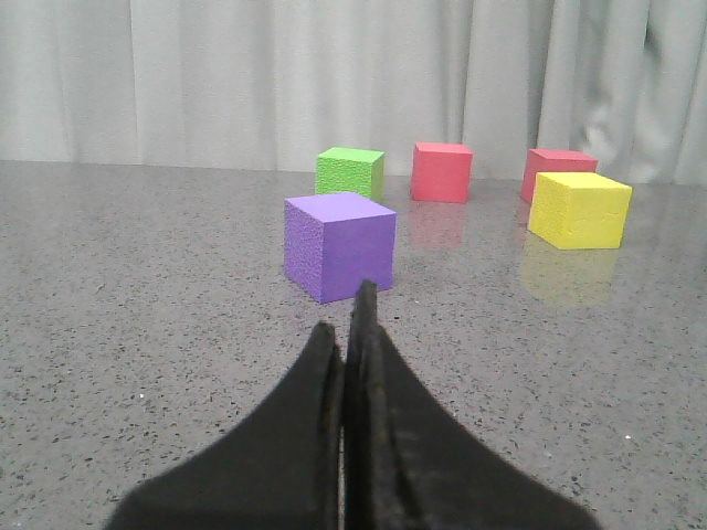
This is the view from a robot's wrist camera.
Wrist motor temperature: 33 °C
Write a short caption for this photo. Colourful cubes sit on a speckled grey surface in front of a pale curtain.
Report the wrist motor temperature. 33 °C
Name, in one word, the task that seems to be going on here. Grasping
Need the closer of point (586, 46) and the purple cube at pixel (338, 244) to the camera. the purple cube at pixel (338, 244)
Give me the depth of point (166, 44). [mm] 681 mm
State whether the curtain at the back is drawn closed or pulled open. The curtain is drawn closed across the background.
